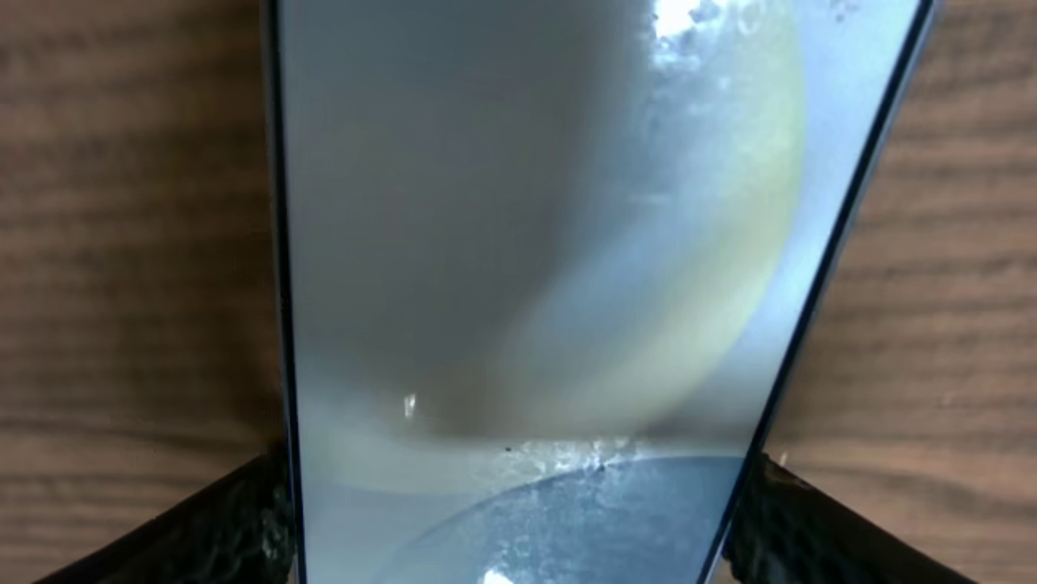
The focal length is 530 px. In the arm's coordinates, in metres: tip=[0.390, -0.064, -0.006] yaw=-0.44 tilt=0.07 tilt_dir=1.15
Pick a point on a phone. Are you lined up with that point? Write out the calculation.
Phone: pixel (574, 167)
Spot straight below the gripper: (514, 479)
Gap right in the picture ≈ 0.008 m
Gap up in the picture ≈ 0.056 m
Picture right, in the arm's axes = (cos(yaw), sin(yaw)) = (cos(-0.44), sin(-0.44)) = (0.905, -0.426)
Picture up, in the arm's axes = (-sin(yaw), cos(yaw)) = (0.426, 0.905)
Move = gap right * picture right + gap up * picture up = 0.008 * (0.905, -0.426) + 0.056 * (0.426, 0.905) = (0.031, 0.047) m
Goal = tip + move = (0.390, -0.064) + (0.031, 0.047) = (0.421, -0.017) m
Length of the move = sqrt(0.031^2 + 0.047^2) = 0.056 m
Lined up (within 0.02 m)? 0.056 >= 0.02, so no
